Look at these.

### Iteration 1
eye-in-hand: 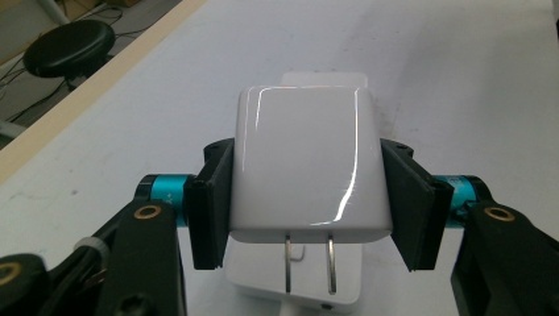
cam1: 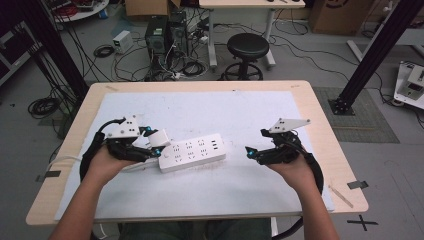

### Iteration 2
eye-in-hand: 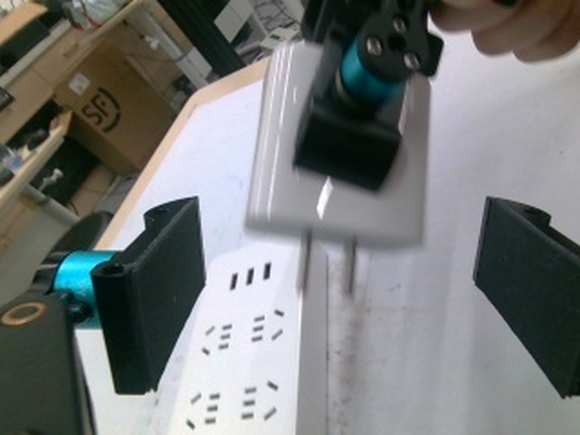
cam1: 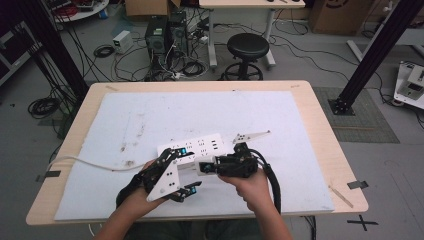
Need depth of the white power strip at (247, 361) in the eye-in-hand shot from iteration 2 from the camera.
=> approx. 225 mm
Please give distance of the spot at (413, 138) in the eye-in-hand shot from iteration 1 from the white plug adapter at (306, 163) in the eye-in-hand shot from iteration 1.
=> approx. 211 mm
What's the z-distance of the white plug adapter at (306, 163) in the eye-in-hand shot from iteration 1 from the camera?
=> approx. 93 mm
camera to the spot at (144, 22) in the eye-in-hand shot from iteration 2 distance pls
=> approx. 2054 mm
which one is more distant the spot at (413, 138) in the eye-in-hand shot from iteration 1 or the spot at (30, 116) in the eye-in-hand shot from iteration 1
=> the spot at (30, 116) in the eye-in-hand shot from iteration 1
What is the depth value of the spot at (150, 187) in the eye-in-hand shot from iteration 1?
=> approx. 81 mm
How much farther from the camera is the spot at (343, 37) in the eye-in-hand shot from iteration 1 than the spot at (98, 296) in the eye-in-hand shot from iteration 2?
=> 309 mm
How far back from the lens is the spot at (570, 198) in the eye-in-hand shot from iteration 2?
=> approx. 208 mm
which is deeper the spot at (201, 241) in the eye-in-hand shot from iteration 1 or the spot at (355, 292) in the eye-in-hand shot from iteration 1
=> the spot at (355, 292) in the eye-in-hand shot from iteration 1
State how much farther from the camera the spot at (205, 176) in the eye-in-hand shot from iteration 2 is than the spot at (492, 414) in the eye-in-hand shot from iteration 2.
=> approx. 296 mm
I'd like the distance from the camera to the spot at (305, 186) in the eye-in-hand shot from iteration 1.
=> approx. 90 mm
